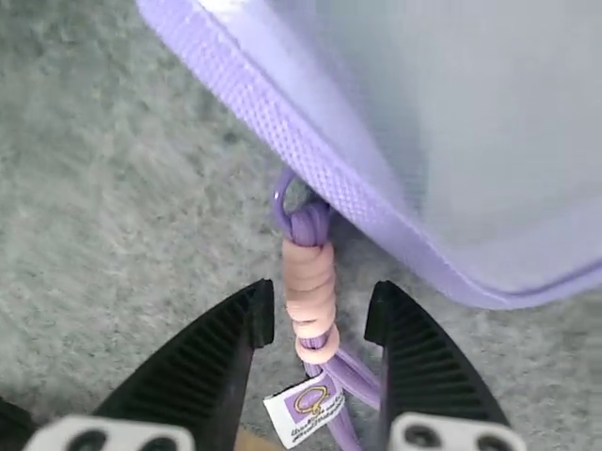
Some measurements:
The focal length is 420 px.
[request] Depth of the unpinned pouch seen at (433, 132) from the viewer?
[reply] 11 cm
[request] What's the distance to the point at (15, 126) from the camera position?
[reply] 12 cm
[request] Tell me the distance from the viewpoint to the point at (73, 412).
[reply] 18 cm
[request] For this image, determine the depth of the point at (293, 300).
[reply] 13 cm
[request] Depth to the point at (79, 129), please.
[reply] 12 cm
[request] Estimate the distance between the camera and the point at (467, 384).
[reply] 9 cm
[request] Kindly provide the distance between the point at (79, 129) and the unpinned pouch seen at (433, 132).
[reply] 10 cm
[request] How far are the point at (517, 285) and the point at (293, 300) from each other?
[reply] 7 cm
